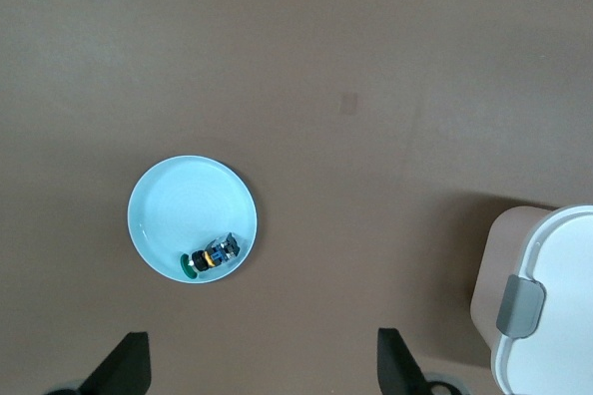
Input: What about the box seen at (567,318), within 20 cm of the jaw tips? Yes or no?
Output: no
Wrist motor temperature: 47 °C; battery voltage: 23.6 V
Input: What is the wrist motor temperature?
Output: The wrist motor temperature is 47 °C.
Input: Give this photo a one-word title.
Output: Tabletop
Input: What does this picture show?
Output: A small toy-like object with black, blue, yellow and green parts sits on a light blue plate on a brown surface, with a white-lidded container at the right and dark gripper fingers at the bottom edge.
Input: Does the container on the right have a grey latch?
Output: Yes, it has one.
